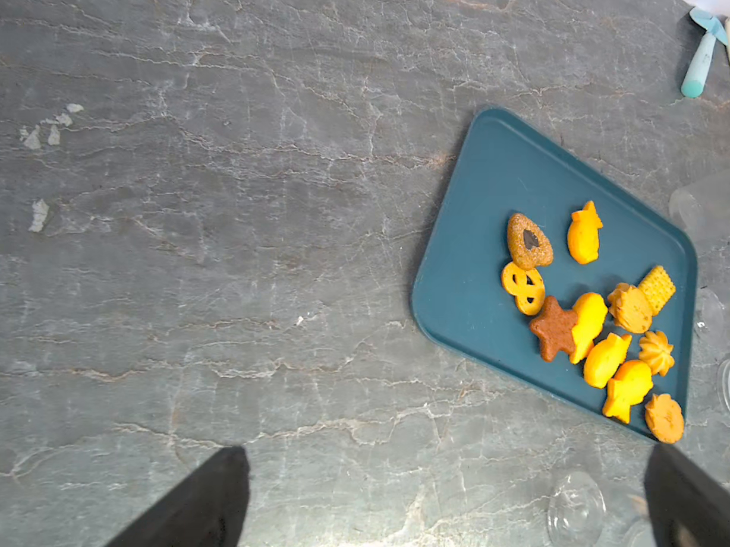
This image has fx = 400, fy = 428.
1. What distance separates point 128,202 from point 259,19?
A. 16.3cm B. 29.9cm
A
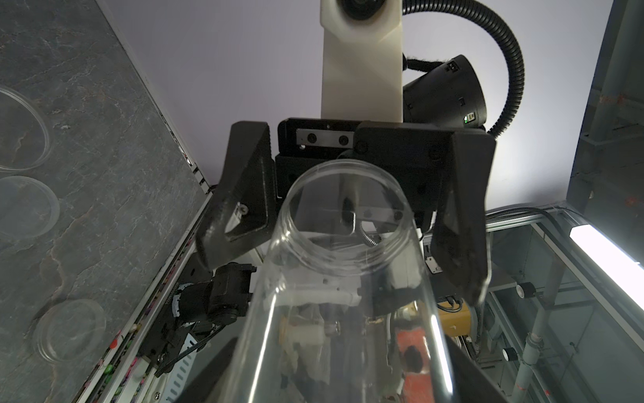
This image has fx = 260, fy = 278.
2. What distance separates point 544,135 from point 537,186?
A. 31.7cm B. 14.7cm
B
